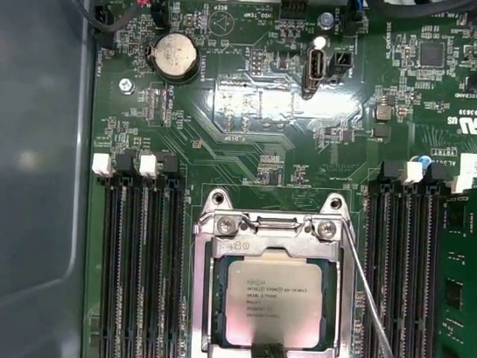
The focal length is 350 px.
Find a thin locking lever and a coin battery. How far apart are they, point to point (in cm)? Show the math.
Thin locking lever: at (379, 328), depth ~ 16.2 cm
Coin battery: at (176, 57), depth ~ 16.0 cm
Difference in the image plane ~ 15.9 cm
Depth difference = 16.2 - 16.0 = 0.2 cm
Distance = sqrt(difference in the image plane**2 + depth difference**2) = sqrt(15.9**2 + 0.2**2) = 15.9 cm
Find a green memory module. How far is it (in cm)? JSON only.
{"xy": [460, 288], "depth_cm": 14.3}
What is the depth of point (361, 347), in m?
0.163
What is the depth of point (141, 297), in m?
0.163
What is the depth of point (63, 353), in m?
0.157
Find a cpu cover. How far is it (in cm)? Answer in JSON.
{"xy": [202, 297], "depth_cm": 16.3}
